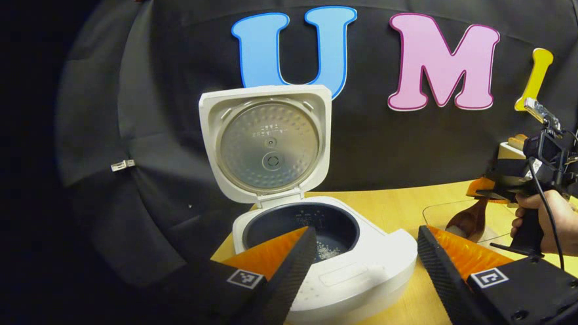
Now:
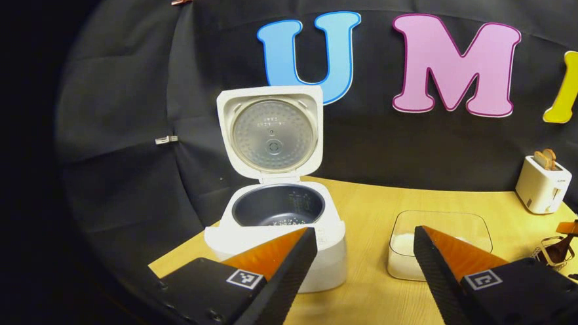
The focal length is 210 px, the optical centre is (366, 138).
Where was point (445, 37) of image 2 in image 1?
[438, 36]
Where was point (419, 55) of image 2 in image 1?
[414, 53]
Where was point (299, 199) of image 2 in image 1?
[309, 218]
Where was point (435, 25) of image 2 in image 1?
[429, 24]
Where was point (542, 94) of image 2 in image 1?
[515, 87]
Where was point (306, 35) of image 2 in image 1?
[292, 31]
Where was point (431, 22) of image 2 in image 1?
[426, 22]
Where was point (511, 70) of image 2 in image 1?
[492, 66]
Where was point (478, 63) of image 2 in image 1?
[465, 61]
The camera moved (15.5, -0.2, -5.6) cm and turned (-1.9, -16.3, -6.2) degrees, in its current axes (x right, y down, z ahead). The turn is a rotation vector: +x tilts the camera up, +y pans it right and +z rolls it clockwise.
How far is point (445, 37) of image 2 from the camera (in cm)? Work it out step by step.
Same point in image 1: (438, 36)
Lens distortion: too large to triangulate
Depth ≈ 46.7 cm
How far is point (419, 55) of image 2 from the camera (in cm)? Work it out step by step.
Same point in image 1: (414, 53)
Lens distortion: too large to triangulate
Depth ≈ 50.7 cm
